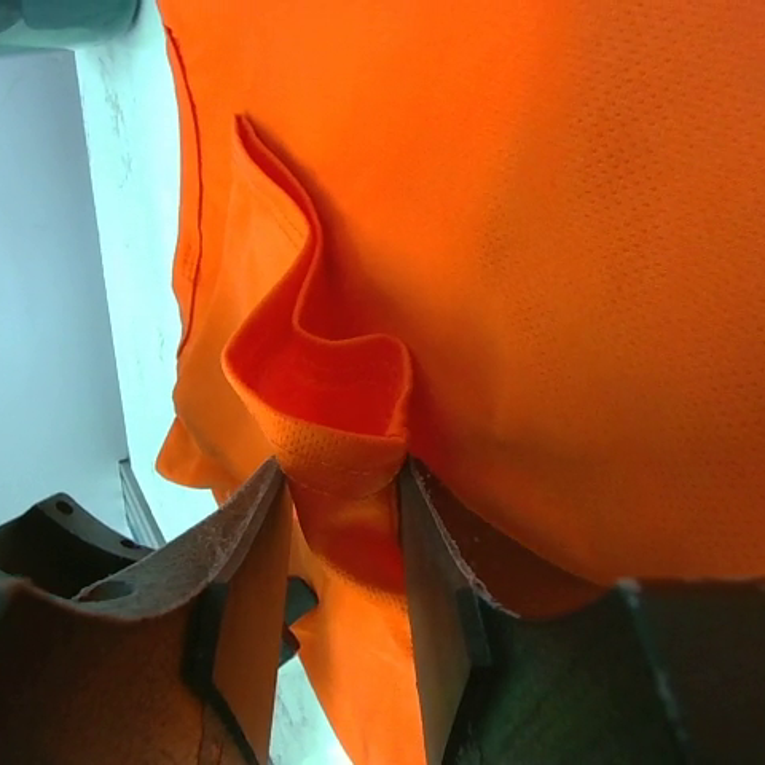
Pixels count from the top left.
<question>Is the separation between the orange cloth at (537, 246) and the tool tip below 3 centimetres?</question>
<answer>nope</answer>
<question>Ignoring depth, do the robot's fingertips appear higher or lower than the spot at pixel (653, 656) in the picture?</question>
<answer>higher</answer>
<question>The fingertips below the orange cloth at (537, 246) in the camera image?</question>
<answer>yep</answer>
